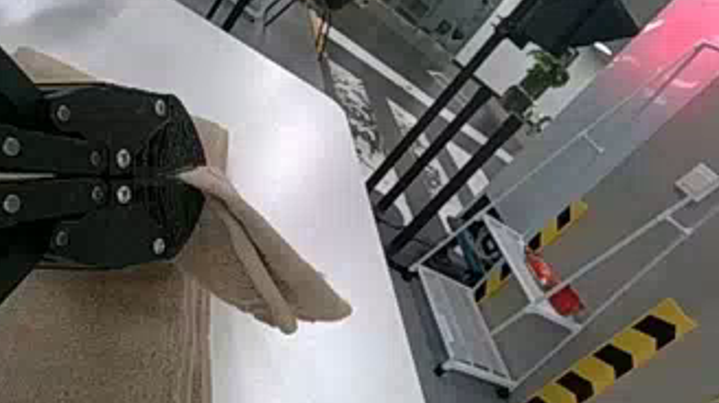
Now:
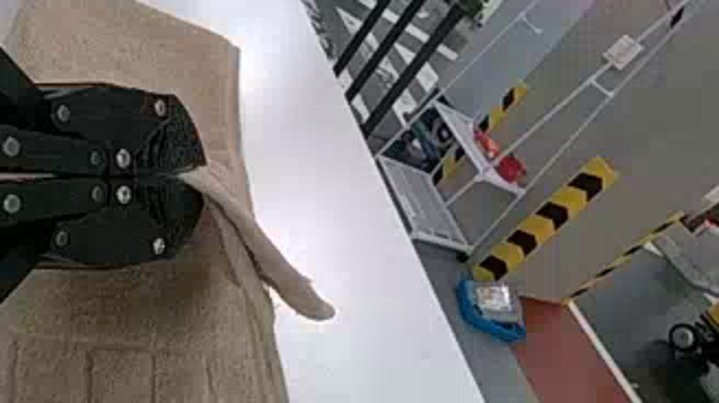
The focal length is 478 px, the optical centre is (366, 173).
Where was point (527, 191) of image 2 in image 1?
[584, 328]
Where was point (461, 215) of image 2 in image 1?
[506, 347]
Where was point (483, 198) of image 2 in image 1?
[533, 331]
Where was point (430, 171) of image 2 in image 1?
[472, 286]
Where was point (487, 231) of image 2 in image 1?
[535, 366]
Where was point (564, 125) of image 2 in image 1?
[629, 257]
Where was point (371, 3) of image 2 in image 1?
[423, 97]
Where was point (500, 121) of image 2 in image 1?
[554, 240]
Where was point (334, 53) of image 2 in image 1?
[380, 147]
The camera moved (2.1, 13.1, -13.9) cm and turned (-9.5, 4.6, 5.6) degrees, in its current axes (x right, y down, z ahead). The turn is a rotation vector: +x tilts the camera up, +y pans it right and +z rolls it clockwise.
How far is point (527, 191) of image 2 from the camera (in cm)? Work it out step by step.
Match in image 1: (584, 328)
Lens distortion: small
Without the rotation = (584, 328) rotated by (9.5, -4.6, -5.6) degrees = (542, 222)
Parallax in y = 222 - 191 = 31 px
Pixels from centre = 222 - 173 = 49 px
Depth = (focal length * move down - pixels from centre * move ahead) / parallax = (478 * 13.1 - 49 * (-13.9)) / 31 = (6261.8 - (-681.1)) / 31 = 6942.9 / 31 = 224.0 cm
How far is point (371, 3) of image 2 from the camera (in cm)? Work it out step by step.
Match in image 1: (423, 97)
Lens distortion: small
Without the rotation = (423, 97) rotated by (9.5, -4.6, -5.6) degrees = (374, 10)
Parallax in y = 10 - 3 = 7 px, too small to triangulate
Estimated depth ~ 620.6 cm
